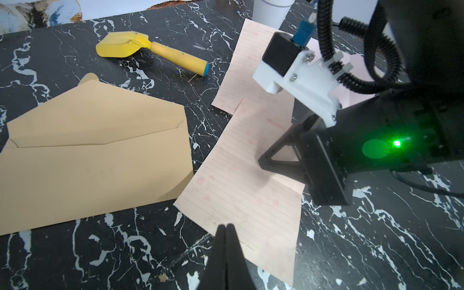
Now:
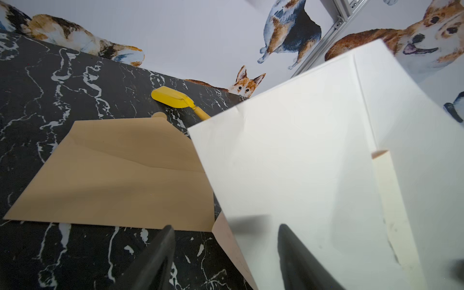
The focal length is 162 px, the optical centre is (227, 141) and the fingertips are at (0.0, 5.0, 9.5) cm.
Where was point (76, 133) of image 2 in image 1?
[14, 135]
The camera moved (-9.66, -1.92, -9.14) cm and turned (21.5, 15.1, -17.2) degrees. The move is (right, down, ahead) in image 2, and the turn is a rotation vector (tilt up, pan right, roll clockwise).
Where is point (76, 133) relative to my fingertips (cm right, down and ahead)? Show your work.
Match in image 1: (14, 135)
Lens distortion: small
Without the rotation = (14, 135) rotated by (-21.5, -15.1, 17.2) degrees = (-146, 103)
Parallax in x = -146 - 76 = -222 px
Pixels from centre = -146 - 227 = -373 px
Depth = (focal length * move right - pixels from centre * move ahead) / parallax = (162 * (-9.66) - (-373) * (-9.14)) / (-222) = (-1564.92 - 3409.22) / (-222) = -4974.14 / (-222) = 22.4 cm
Right of the camera ≈ -20.7 cm
Down from the camera ≈ -1.1 cm
From the fingertips = (right, down, depth) - fingertips = (-20.7, -1.1, 22.4) - (0.0, 5.0, 9.5) = (-20.7, -6.1, 12.9) cm
Between the fingers? no
